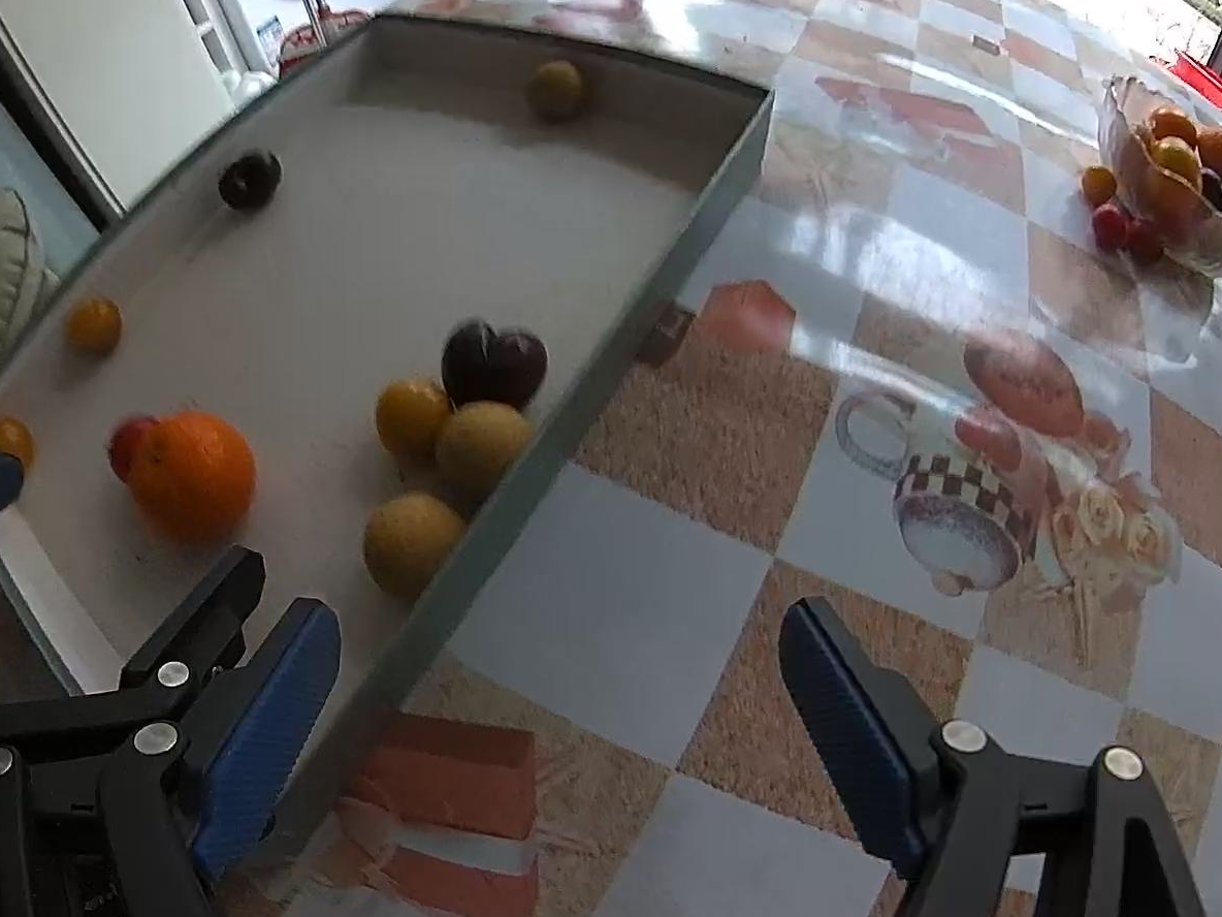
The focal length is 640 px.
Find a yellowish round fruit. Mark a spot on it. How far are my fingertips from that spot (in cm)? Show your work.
Where the fingertips would meet: pixel (560, 613), depth ≈ 12.9 cm
Yellowish round fruit: pixel (409, 536), depth ≈ 14.4 cm
Ahead = object depth - fingertip depth = 14.4 - 12.9 = 1.5 cm
Right of the fingertips ≈ -3.5 cm
Down from the fingertips ≈ -1.4 cm
Distance = √(ahead² + right² + down²) = √(1.5² + (-3.5)² + (-1.4)²) = 4.1 cm
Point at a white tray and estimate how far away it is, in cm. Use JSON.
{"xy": [426, 206], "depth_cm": 22.8}
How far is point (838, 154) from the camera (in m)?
0.230
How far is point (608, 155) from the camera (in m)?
0.232
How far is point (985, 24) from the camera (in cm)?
29.6
